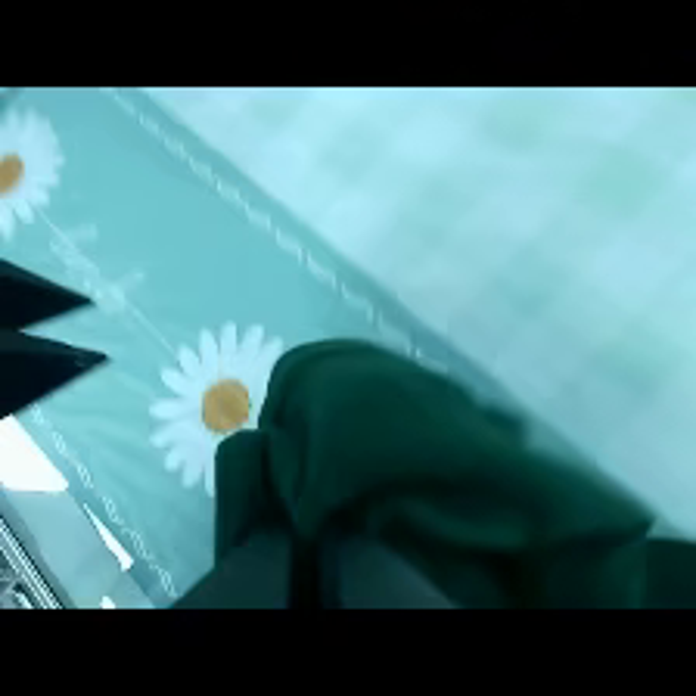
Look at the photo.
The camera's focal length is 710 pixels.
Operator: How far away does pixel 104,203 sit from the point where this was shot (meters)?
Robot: 0.614 m.
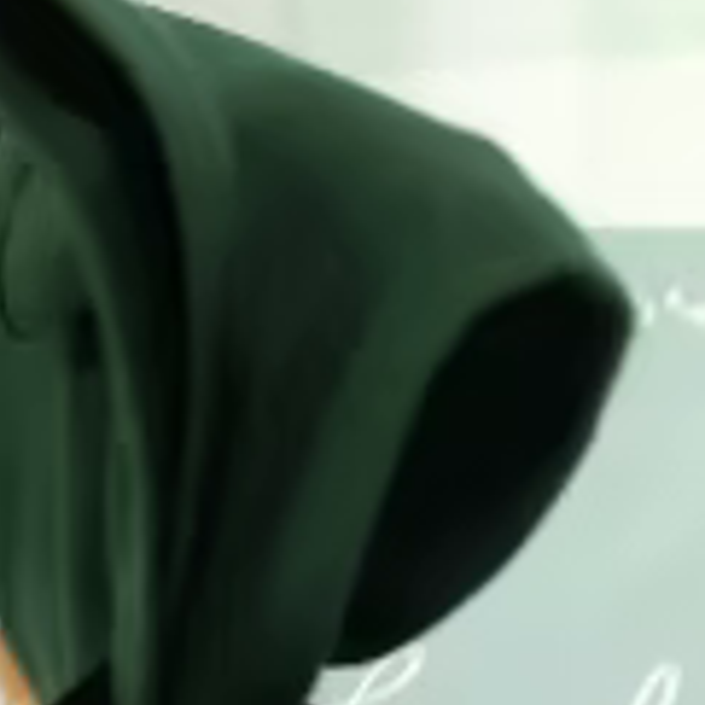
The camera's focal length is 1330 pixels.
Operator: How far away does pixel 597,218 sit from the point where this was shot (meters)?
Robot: 0.346 m.
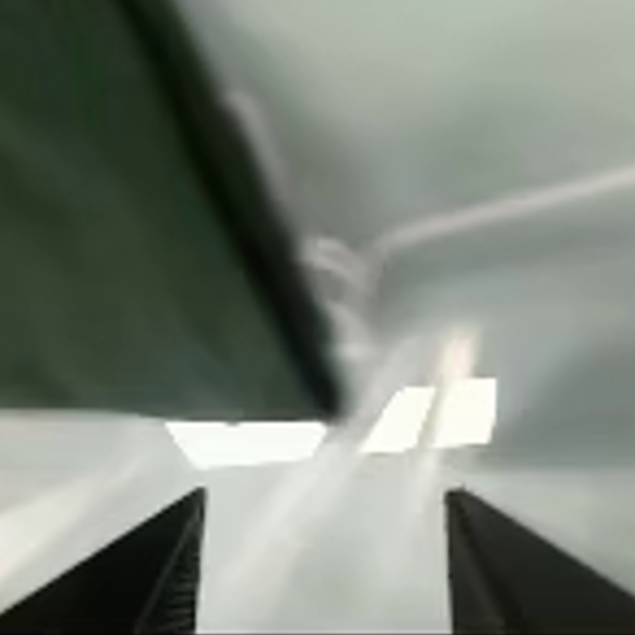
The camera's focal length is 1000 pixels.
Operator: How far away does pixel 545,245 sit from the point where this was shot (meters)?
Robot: 0.151 m.
